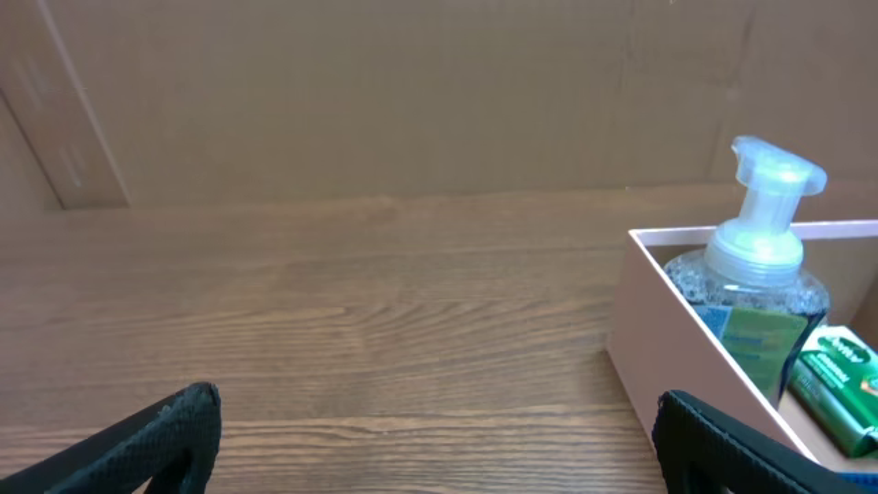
The TCP must translate sideways to align with the green Dettol soap packet located at (833, 383), by 24.2 centimeters to the right.
